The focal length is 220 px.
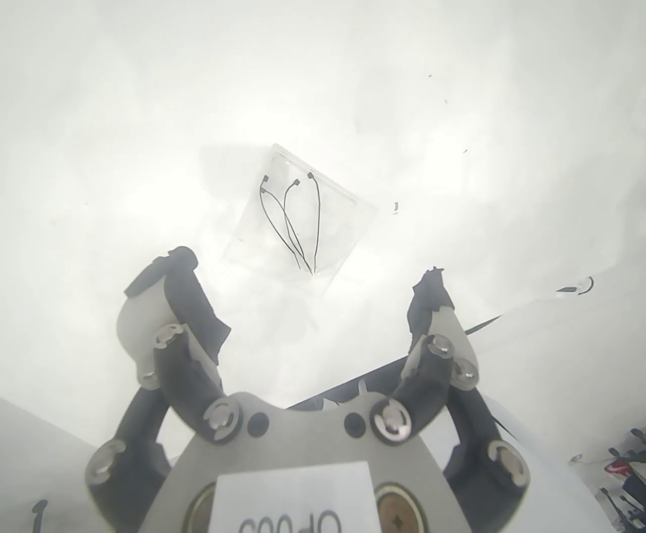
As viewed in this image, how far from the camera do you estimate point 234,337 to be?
0.859ft

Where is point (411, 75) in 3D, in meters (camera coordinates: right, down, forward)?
(0.080, -0.151, 0.180)

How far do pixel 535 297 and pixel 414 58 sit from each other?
0.325 m

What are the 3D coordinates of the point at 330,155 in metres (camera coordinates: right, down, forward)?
(0.017, -0.095, 0.196)

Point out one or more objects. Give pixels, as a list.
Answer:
- clear plastic tray [347, 208]

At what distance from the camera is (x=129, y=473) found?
0.203ft

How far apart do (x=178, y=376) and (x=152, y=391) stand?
16 mm

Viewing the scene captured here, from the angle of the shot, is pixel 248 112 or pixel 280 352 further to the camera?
pixel 280 352

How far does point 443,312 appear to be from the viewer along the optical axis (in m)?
0.097

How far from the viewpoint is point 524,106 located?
0.658 ft

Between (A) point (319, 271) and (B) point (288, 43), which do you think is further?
(A) point (319, 271)

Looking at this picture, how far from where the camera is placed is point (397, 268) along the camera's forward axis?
0.831ft

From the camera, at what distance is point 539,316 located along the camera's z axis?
1324mm

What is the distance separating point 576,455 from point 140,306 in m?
3.739

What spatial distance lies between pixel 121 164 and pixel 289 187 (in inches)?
5.22

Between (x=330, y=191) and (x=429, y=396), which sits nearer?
(x=429, y=396)

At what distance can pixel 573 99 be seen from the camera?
0.669 ft

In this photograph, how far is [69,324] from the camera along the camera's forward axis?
22.7 centimetres
